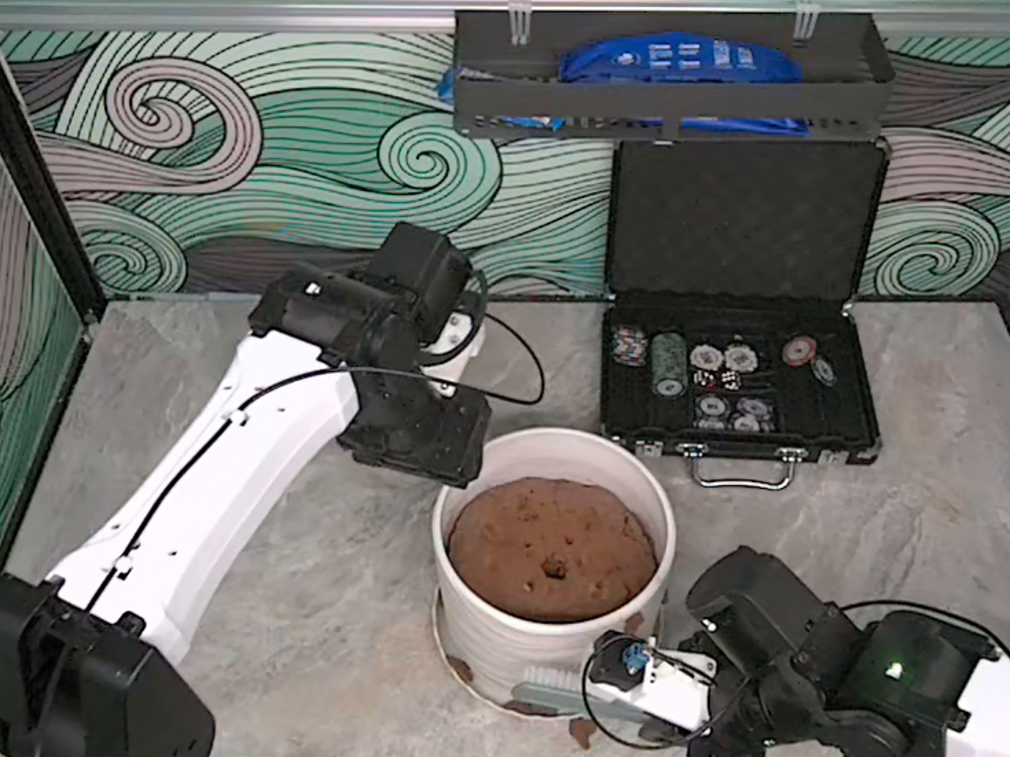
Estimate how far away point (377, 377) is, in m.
0.581
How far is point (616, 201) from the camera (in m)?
1.127
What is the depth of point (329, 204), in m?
1.180
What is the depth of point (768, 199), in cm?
111.1
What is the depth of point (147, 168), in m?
1.129
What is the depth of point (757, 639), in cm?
60.4
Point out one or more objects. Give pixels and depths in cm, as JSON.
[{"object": "black poker chip case", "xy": [737, 268], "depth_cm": 116.5}]
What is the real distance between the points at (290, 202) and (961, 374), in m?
0.816
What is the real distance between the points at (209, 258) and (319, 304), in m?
0.717
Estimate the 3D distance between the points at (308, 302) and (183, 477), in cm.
12.5
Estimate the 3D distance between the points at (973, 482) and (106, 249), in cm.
103.8
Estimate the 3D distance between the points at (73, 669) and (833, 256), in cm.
90.9
